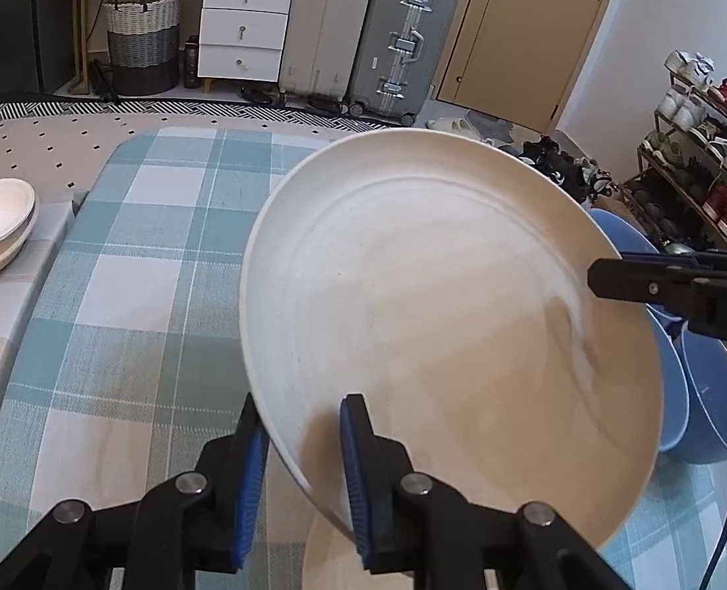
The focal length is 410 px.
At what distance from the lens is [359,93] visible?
1901 millimetres

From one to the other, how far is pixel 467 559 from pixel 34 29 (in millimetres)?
2323

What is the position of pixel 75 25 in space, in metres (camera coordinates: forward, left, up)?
(1.427, 1.515, 1.524)

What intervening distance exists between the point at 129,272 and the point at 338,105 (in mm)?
1880

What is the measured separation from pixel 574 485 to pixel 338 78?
2060mm

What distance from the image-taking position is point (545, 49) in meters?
2.27

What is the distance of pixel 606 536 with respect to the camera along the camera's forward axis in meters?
0.13

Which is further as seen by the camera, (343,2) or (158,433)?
(343,2)

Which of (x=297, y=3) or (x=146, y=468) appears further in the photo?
(x=297, y=3)

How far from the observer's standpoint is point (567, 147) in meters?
2.65

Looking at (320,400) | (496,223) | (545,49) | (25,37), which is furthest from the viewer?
(545,49)

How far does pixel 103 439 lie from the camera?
0.782 feet

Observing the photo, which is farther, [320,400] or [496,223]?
[496,223]

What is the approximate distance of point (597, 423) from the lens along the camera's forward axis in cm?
17.6

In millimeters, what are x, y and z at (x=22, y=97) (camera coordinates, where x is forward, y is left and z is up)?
(1340, 1713, 1051)

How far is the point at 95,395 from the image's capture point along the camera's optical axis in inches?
10.11

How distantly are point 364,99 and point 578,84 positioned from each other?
184.5 centimetres

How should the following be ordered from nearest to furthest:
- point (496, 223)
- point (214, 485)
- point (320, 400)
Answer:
point (214, 485) < point (320, 400) < point (496, 223)

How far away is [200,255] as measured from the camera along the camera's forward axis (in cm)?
38.3

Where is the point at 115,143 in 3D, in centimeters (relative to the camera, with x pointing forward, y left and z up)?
(138.1, 101.7, 65.0)

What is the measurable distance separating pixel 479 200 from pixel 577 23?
3.06 metres

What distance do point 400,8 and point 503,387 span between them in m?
1.96

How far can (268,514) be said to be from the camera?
0.25 metres
